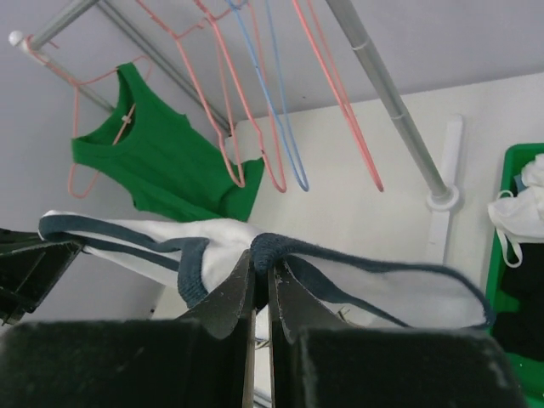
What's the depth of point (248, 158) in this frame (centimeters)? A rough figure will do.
Roughly 100 centimeters from the viewpoint.
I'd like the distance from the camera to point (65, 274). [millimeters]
Roughly 798 millimeters.
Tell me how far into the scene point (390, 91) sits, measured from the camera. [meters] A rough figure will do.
Roughly 0.40 meters.
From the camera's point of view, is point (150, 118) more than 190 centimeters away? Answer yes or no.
No
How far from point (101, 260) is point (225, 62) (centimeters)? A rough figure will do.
Around 62 centimeters, point to point.
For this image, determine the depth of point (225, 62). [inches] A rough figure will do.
It's roughly 36 inches from the lens.
